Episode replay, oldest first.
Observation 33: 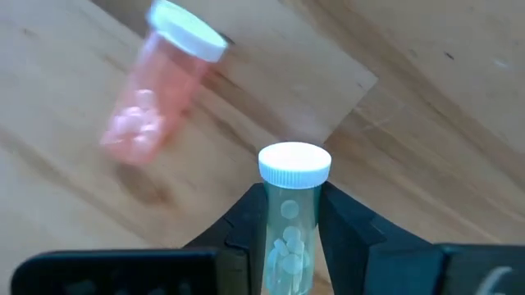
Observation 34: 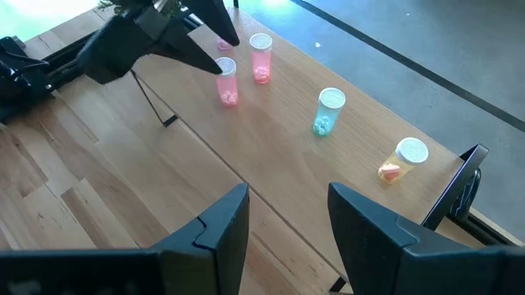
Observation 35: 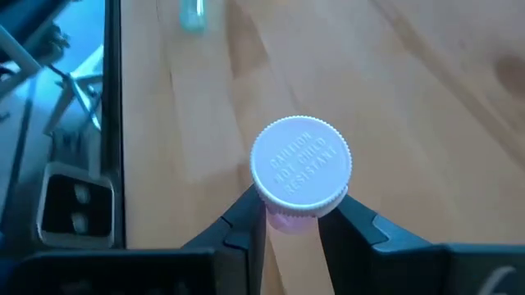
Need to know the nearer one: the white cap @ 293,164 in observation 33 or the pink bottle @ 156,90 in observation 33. the white cap
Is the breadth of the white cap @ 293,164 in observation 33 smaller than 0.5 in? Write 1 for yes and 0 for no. 0
